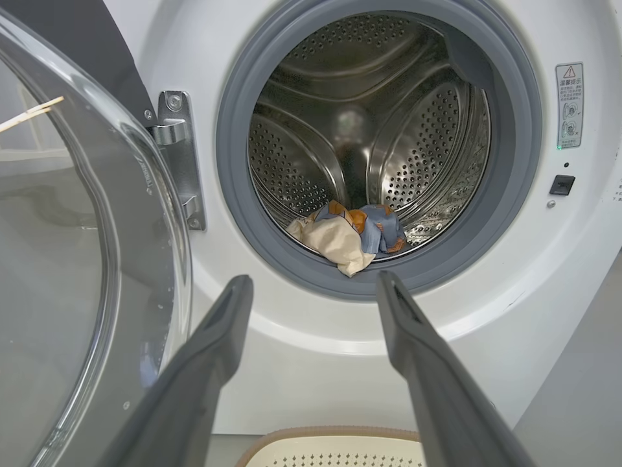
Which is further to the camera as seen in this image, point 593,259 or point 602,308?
point 602,308

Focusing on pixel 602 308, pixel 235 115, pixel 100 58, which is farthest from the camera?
pixel 602 308

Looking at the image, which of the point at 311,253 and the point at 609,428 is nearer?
the point at 311,253

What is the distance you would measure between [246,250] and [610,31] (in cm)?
38.4

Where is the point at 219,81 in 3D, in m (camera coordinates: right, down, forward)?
(-0.078, -0.130, 0.268)

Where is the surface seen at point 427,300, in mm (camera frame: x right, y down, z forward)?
(144, 83, 386)

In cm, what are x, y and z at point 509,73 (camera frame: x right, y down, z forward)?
(17.2, -13.9, 25.8)

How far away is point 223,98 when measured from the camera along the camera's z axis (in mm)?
275

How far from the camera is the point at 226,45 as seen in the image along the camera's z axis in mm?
254

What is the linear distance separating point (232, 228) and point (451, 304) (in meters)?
0.277

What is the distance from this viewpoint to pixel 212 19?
24.5cm

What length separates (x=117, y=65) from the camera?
7.64 inches

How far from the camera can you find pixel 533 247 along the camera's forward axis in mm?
344

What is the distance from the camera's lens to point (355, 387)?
43.1 cm

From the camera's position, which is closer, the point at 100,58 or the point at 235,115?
the point at 100,58

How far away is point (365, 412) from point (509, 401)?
21.4cm

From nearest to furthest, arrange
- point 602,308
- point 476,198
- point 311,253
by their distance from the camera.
point 476,198, point 311,253, point 602,308

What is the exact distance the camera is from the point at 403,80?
50.6 centimetres

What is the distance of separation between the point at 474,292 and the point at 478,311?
0.085ft

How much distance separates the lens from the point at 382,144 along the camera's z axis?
579 mm

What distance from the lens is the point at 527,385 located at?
432 millimetres

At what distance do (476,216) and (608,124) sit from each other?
0.146 meters

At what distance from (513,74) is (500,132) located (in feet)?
0.201
